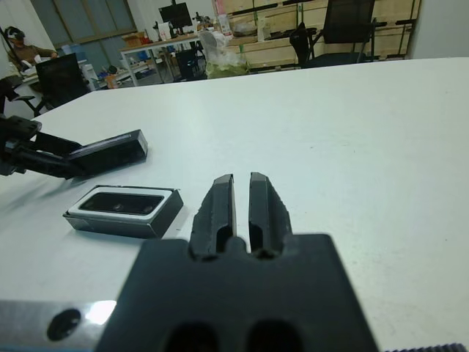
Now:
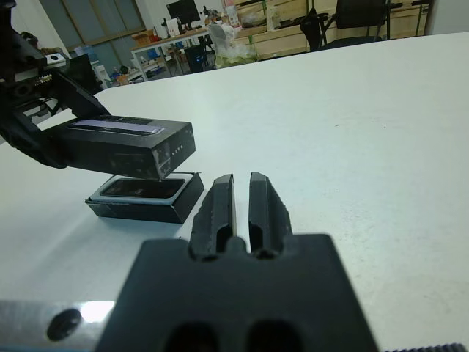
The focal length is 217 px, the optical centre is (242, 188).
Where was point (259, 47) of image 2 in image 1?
[249, 56]
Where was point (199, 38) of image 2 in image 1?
[191, 43]
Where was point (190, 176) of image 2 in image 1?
[170, 193]
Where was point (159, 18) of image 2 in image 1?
[151, 21]
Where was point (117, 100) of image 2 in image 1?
[104, 105]
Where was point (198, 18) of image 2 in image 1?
[190, 24]
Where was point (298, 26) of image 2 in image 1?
[287, 39]
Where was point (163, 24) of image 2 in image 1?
[155, 27]
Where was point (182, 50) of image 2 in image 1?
[173, 54]
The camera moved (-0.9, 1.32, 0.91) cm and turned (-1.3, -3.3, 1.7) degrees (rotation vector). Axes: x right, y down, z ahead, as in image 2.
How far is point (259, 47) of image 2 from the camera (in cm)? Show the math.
Same point in image 1: (249, 56)
Lens distortion: small
Corrected for the turn = (249, 56) rotated by (1.3, 3.3, -1.7) degrees = (258, 48)
Parallax in x = 258 - 259 = -1 px, too small to triangulate
Depth by eye ~ 226.0 cm
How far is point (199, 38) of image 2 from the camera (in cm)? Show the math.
Same point in image 1: (191, 43)
Lens distortion: small
Corrected for the turn = (191, 43) rotated by (1.3, 3.3, -1.7) degrees = (199, 39)
Parallax in y = 39 - 38 = 1 px, too small to triangulate
Depth by eye ~ 356.4 cm
